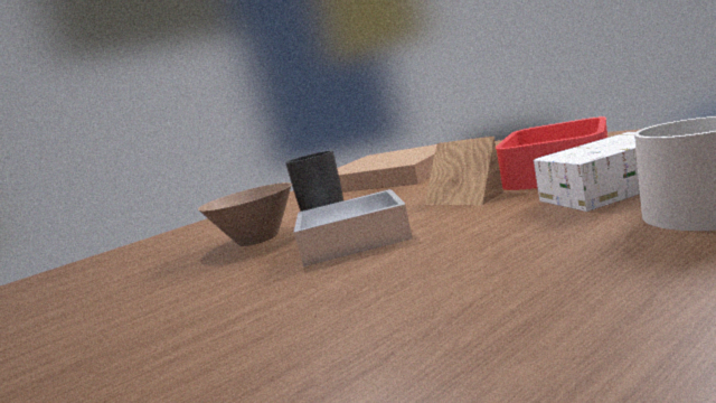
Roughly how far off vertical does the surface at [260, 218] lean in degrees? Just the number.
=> 30
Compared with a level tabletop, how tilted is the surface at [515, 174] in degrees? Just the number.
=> 90
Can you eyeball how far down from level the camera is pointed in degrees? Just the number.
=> 12
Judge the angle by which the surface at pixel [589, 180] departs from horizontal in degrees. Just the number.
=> 90
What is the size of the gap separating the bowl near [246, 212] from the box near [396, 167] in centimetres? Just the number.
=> 20.2
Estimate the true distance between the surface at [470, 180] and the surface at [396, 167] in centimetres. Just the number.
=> 24.3
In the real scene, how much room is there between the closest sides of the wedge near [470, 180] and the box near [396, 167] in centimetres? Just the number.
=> 12.9
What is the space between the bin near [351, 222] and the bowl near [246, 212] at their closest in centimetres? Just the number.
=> 5.4
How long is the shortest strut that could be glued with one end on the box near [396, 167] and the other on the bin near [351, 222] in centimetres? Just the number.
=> 21.7
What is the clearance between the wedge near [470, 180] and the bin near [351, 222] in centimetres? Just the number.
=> 6.5
